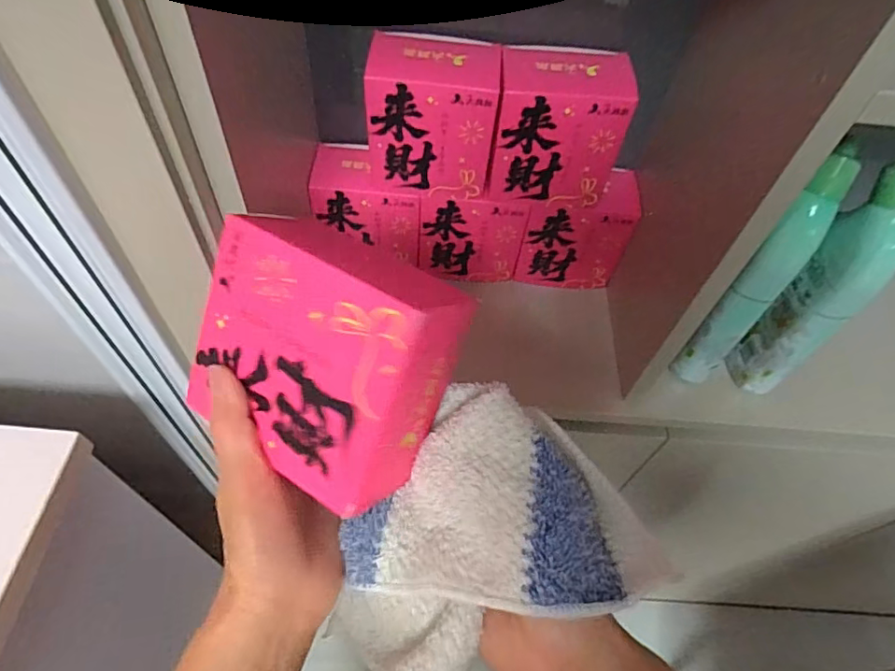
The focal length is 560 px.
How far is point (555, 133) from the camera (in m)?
0.446
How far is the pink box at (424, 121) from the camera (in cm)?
47.4
